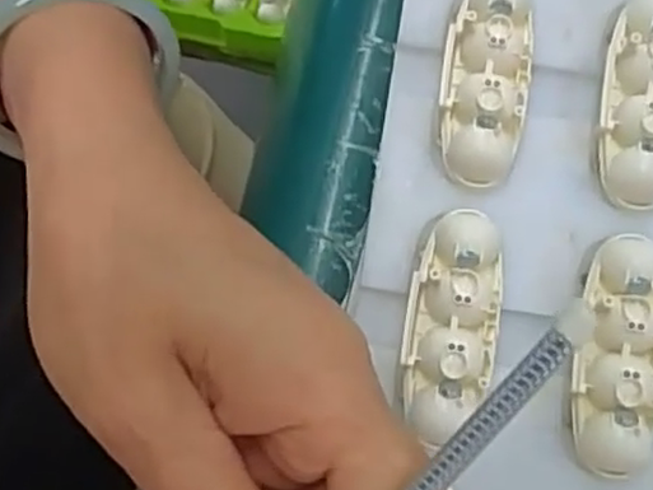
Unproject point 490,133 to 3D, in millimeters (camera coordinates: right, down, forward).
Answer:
(45, -31, 233)

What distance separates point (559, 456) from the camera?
230mm

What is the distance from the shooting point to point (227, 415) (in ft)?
0.57

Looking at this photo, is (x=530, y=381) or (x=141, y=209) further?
(x=141, y=209)

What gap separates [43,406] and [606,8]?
0.761 ft

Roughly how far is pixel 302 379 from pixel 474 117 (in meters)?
0.10

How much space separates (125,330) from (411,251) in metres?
0.10

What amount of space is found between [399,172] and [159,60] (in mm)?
77

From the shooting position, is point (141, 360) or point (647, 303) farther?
point (647, 303)

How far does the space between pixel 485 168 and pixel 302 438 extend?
10.4 cm

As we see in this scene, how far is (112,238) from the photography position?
175 mm

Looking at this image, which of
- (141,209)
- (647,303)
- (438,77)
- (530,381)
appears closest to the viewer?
(530,381)

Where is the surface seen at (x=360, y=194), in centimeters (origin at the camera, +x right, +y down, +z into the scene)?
(1.1, -1.6, 26.9)

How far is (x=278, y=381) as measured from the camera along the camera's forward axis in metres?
0.16

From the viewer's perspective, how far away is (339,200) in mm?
267

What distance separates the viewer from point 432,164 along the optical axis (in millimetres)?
247

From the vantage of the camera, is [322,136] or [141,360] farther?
[322,136]

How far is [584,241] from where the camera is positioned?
0.24 meters

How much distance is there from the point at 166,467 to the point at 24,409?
0.514 ft

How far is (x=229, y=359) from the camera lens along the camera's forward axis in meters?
0.17

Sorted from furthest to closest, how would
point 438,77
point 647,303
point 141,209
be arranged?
point 438,77, point 647,303, point 141,209

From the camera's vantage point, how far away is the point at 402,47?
10.06 inches

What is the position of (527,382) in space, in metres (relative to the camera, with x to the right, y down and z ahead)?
(0.036, 0.025, 0.154)
